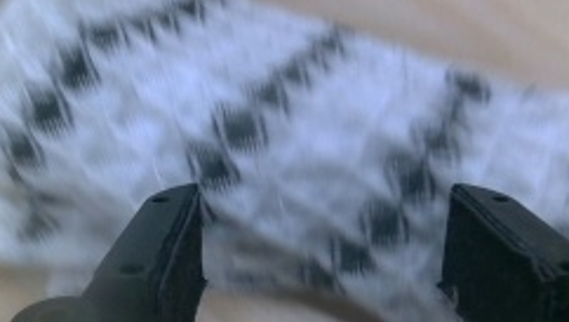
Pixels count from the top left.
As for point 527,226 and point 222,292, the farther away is point 222,292.
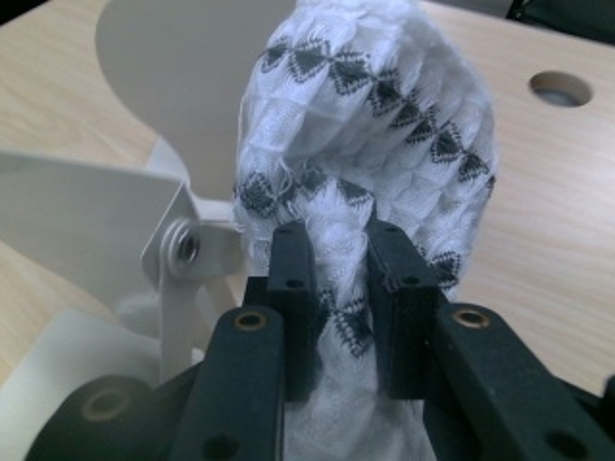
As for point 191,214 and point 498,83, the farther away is point 498,83.
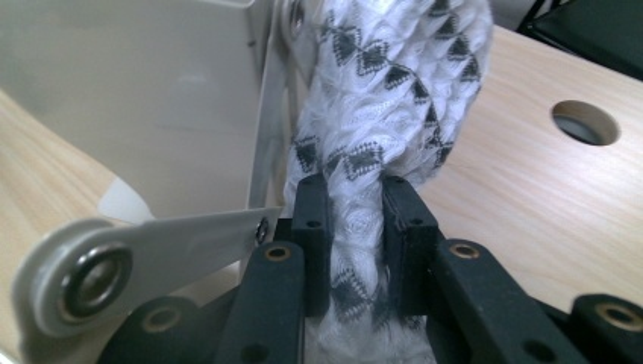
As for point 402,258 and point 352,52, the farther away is point 352,52.
